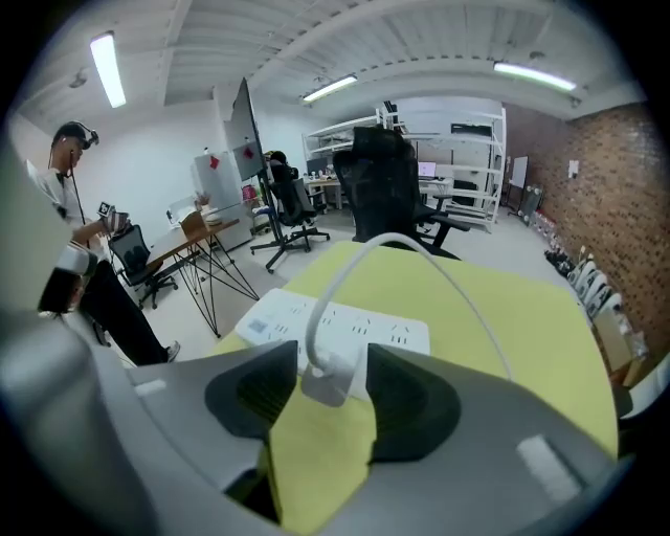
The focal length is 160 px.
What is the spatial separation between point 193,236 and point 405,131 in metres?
4.460

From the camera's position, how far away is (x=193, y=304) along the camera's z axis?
131.4 cm

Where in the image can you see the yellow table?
(501, 315)

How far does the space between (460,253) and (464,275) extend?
5.965 ft

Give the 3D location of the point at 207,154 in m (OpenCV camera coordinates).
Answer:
(-1.690, -1.505, 1.511)

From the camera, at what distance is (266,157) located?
1.321 m

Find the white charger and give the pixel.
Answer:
(326,382)

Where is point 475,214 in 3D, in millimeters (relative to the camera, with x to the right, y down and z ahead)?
(2702, -989, 2307)

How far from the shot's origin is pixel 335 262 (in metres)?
0.331

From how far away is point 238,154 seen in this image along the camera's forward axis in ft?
4.442

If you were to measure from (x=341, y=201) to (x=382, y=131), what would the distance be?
2.955 meters

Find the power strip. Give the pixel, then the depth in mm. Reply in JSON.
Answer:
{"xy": [366, 324], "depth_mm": 164}

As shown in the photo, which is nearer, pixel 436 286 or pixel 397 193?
pixel 436 286

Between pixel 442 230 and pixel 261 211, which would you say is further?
pixel 261 211

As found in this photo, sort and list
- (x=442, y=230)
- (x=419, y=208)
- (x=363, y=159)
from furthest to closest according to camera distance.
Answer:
(x=419, y=208) → (x=442, y=230) → (x=363, y=159)

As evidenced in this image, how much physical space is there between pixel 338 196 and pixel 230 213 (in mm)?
2169

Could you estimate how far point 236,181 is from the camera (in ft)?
6.585

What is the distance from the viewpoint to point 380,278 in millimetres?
270

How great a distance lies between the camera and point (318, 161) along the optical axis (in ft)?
9.755

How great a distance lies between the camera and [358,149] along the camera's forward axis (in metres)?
0.652
